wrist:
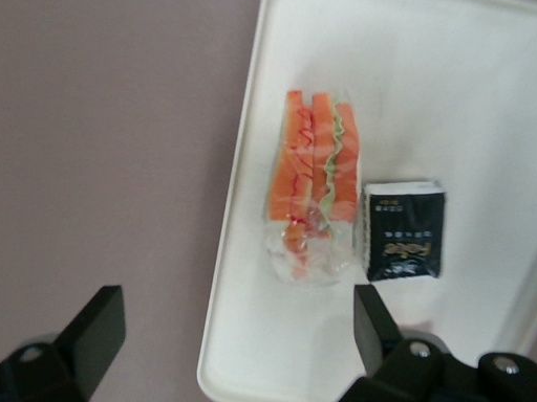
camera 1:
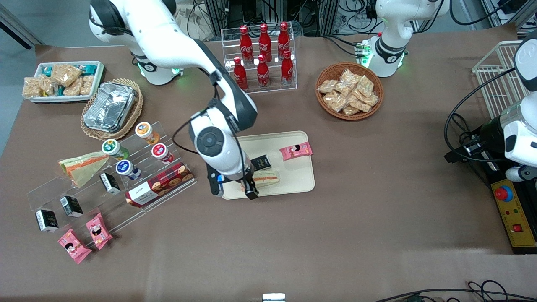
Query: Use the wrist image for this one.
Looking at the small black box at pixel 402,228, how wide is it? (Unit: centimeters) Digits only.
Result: 5.4
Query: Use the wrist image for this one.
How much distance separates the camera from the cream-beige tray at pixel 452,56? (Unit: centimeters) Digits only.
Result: 27.1
